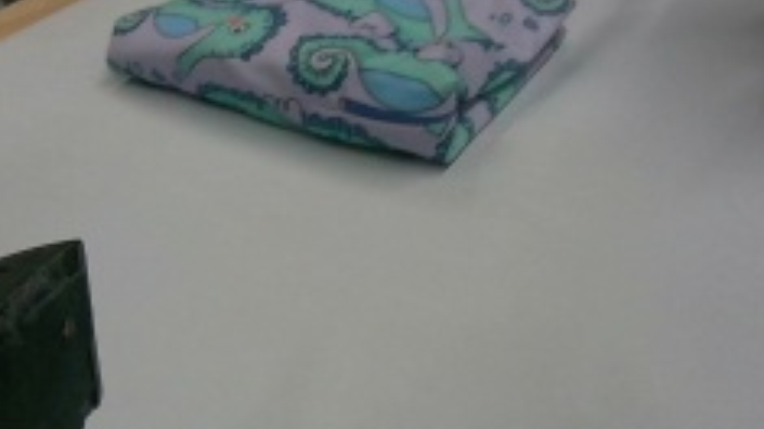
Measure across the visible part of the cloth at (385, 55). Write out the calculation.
Physical span ~ 22.1 cm
Edges: (125, 16), (530, 77)
Span in pixels = sqrt((530 - 125)**2 + (77 - 16)**2) = 410 px
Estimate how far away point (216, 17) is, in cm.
35.4
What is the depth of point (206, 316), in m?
0.259
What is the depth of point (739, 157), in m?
0.303
